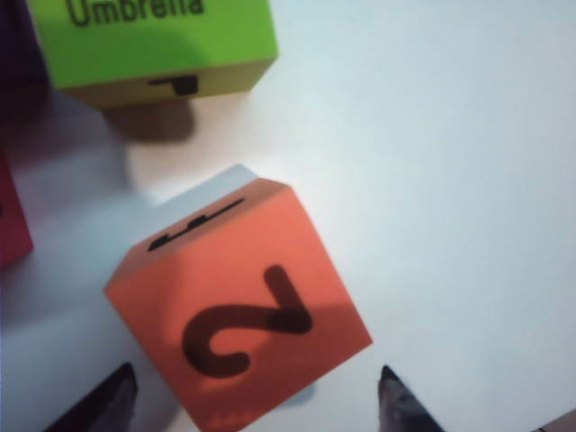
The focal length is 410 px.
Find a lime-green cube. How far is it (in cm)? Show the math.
Position in the image: (114, 53)
Endpoints: (43, 54), (277, 54)
Span in the image = 277 - 43 = 234 px
True span: about 5.0 cm
Depth = focal length * true span / span in the image = 410 * 5.0 / 234 = 8.8 cm
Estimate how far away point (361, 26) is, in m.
0.151
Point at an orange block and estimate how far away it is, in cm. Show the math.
Position in the image: (232, 297)
Endpoints: (152, 359), (325, 251)
Span in the image = sqrt((325 - 152)^2 + (359 - 251)^2) = 204 px
True span: about 4.9 cm
Depth = focal length * true span / span in the image = 410 * 4.9 / 204 = 9.8 cm
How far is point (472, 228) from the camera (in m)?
0.175
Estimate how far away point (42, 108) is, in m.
0.129
